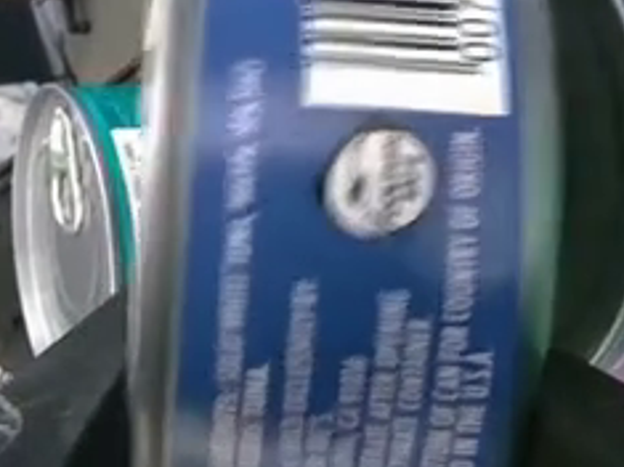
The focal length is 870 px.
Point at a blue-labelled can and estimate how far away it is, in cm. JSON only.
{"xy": [335, 242], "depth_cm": 6.8}
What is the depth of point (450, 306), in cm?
6.9
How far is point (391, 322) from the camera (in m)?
0.070
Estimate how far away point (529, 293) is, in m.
0.070
